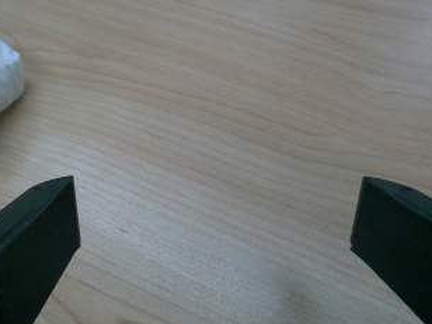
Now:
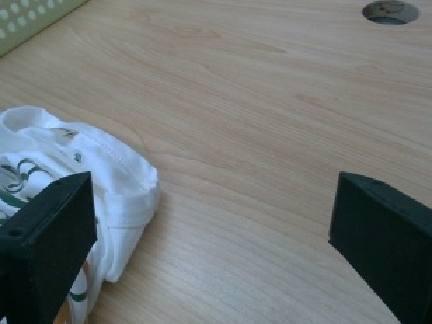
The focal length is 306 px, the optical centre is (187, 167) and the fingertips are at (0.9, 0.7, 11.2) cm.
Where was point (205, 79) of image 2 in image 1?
out of view
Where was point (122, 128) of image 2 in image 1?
out of view
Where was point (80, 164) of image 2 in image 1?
out of view
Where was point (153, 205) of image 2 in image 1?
[11, 82]
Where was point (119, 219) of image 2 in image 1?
out of view
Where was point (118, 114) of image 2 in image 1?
out of view
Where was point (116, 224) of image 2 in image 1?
out of view
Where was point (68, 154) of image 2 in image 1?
out of view
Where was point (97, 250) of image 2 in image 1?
out of view
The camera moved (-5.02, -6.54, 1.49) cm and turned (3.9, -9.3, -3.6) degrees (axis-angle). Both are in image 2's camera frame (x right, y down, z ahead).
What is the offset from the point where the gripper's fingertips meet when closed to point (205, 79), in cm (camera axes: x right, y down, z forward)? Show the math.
In image 1: out of view, so can't triangulate
Depth by eye ≈ 27.7 cm
Right of the camera = (x - centre x) × depth / focal length = (205 - 187) × 27.7 / 306 = 1.6 cm
Down from the camera = (y - centre y) × depth / focal length = (79 - 167) × 27.7 / 306 = -8.0 cm
Offset = (right, down, depth) - fingertips = (1.6, -8.0, 27.7) - (0.9, 0.7, 11.2) = (0.7, -8.7, 16.5) cm
Between the fingers? no
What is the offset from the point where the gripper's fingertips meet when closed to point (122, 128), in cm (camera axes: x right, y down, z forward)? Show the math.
In image 1: out of view, so can't triangulate
Depth by eye ≈ 25.3 cm
Right of the camera = (x - centre x) × depth / focal length = (122 - 187) × 25.3 / 306 = -5.4 cm
Down from the camera = (y - centre y) × depth / focal length = (128 - 167) × 25.3 / 306 = -3.2 cm
Offset = (right, down, depth) - fingertips = (-5.4, -3.2, 25.3) - (0.9, 0.7, 11.2) = (-6.3, -3.9, 14.1) cm
Between the fingers? no
